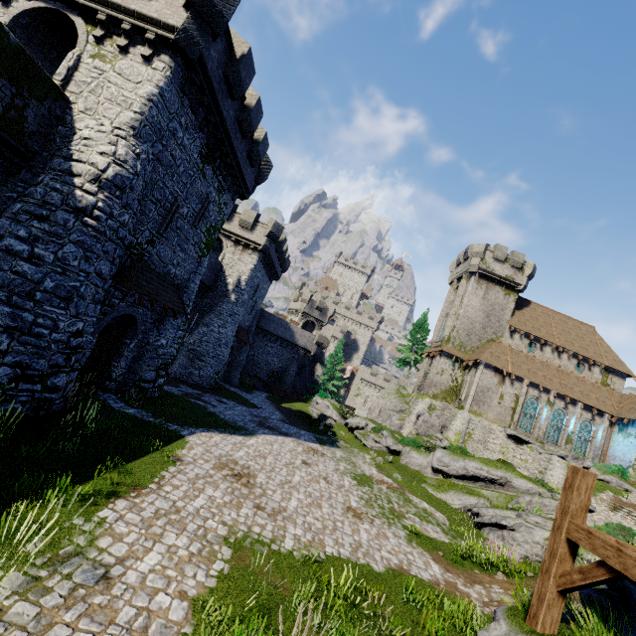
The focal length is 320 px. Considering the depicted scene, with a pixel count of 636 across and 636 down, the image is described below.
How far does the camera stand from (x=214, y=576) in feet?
21.5

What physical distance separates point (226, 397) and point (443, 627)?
2268cm

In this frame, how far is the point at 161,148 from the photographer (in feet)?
42.1

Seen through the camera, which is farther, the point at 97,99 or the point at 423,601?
the point at 97,99

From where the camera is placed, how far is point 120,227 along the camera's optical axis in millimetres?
11641

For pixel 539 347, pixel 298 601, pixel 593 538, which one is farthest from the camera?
pixel 539 347

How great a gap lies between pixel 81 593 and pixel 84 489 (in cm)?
297

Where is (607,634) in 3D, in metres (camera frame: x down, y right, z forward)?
(5.35, 4.89, 5.37)

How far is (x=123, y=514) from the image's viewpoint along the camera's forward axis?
728 cm

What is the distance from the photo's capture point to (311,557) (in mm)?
8711

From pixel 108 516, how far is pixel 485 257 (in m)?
42.4

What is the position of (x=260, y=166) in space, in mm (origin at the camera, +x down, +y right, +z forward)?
(-10283, -3877, 21578)

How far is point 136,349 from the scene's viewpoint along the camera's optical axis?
17.1m

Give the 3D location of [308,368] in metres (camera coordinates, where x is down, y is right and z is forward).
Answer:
(7.91, -1.49, 50.09)

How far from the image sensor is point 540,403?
33.9m

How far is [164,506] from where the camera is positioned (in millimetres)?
8172

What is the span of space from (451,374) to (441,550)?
1032 inches

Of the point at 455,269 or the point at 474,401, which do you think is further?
the point at 455,269

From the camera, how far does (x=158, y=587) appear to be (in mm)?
5793

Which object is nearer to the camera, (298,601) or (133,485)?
(298,601)

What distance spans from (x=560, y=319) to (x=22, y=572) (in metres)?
51.0

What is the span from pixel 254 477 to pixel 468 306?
34.3 meters

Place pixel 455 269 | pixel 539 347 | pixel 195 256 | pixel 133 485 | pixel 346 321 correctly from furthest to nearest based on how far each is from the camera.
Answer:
pixel 346 321 > pixel 455 269 > pixel 539 347 > pixel 195 256 > pixel 133 485
